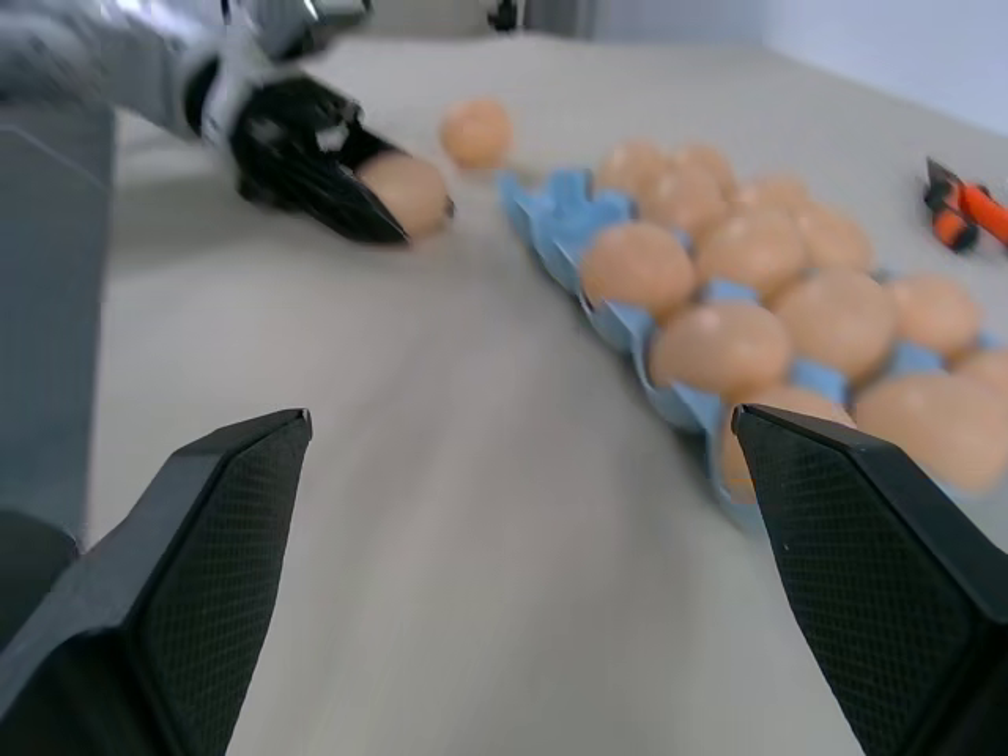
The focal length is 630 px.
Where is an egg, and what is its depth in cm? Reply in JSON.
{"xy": [635, 263], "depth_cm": 23.5}
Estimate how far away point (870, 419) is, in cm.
19.3
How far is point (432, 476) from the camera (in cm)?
20.1
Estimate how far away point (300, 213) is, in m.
0.331
